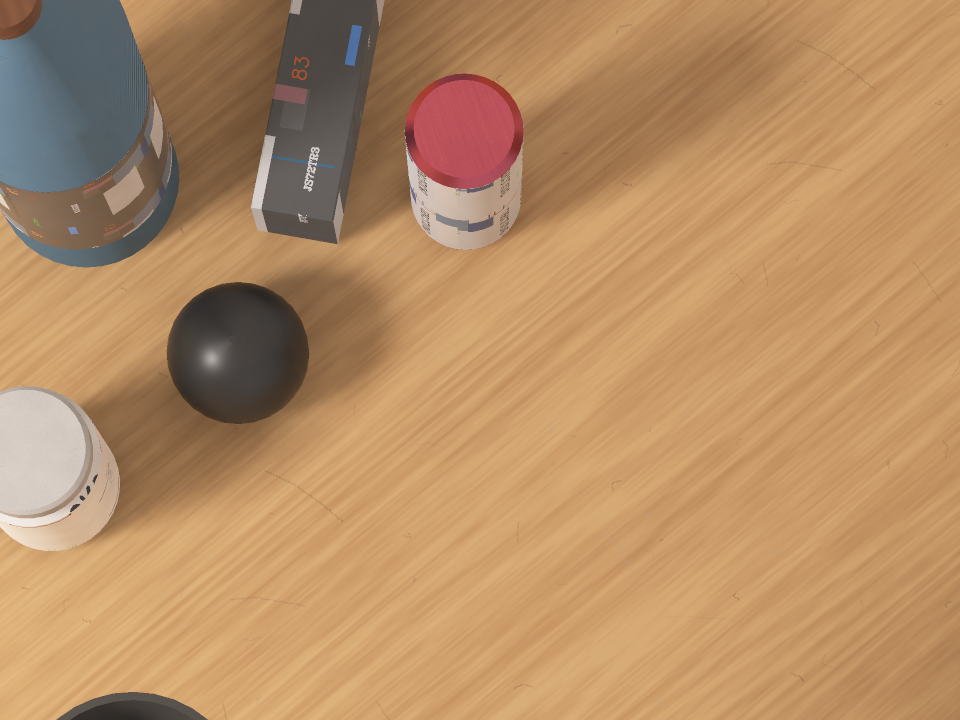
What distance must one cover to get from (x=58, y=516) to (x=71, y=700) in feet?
0.39

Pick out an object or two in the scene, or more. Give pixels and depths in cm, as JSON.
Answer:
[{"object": "ball", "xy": [237, 353], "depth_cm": 160.3}]

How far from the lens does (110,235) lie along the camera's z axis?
1.63 meters

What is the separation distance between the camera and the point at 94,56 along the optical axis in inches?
56.52

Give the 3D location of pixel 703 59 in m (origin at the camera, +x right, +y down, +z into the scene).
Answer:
(0.109, -0.146, 1.697)

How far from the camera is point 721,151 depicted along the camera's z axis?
1688 mm

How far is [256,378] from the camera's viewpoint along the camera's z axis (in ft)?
5.27

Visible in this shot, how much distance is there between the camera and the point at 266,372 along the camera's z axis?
1.61m

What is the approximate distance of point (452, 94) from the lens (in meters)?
1.55

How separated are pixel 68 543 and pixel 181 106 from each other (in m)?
0.22

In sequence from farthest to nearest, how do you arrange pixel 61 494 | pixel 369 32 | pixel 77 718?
pixel 369 32 > pixel 61 494 > pixel 77 718

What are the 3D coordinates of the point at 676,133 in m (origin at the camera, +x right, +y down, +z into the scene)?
(0.095, -0.110, 1.690)

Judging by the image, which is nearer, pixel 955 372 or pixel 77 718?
pixel 77 718

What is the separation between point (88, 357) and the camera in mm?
1670

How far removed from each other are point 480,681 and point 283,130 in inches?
10.84

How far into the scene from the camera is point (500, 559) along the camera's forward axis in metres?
1.65

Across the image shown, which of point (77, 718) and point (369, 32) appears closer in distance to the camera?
point (77, 718)

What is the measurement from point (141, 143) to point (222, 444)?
18.2 cm
